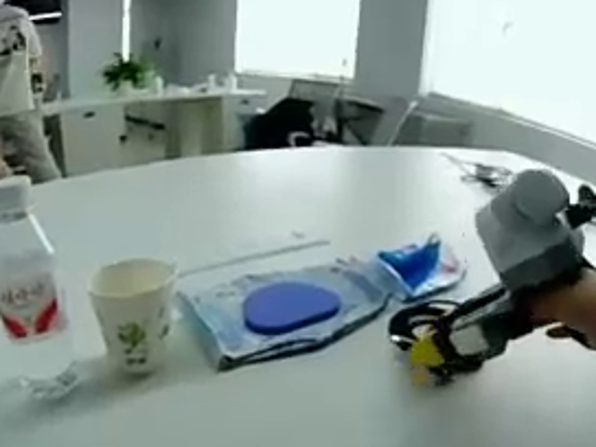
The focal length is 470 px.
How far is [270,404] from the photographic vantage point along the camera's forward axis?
33.7 centimetres

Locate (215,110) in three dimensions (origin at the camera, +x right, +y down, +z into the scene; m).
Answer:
(-0.606, -0.891, 3.490)

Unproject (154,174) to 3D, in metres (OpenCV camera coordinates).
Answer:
(-0.307, -0.117, 0.983)

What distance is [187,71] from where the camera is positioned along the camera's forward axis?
5.301m

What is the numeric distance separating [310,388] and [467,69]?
2.800 m

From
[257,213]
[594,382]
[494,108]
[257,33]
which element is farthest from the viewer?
[257,33]

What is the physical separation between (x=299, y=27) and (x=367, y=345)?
386.4 cm

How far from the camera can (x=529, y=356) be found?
1.422ft

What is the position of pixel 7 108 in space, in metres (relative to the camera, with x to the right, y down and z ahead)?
(-1.513, -0.726, 2.120)

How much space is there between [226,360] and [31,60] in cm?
251.9

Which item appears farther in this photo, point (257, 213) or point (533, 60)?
point (533, 60)

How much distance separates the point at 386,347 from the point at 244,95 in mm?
3252

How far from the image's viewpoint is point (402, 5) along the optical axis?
9.420 ft

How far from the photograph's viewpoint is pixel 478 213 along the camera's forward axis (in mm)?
323

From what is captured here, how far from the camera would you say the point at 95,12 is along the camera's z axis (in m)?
4.864

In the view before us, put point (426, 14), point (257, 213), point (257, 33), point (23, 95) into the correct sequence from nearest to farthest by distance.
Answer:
1. point (257, 213)
2. point (23, 95)
3. point (426, 14)
4. point (257, 33)

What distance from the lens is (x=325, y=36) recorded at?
141.95 inches

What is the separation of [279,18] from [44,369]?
420.2 cm

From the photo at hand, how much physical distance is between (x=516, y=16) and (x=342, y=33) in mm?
1448

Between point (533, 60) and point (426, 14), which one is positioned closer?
point (533, 60)

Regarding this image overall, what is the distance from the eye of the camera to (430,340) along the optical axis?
0.373m

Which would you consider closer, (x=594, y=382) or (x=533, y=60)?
(x=594, y=382)

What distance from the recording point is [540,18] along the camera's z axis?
7.304ft
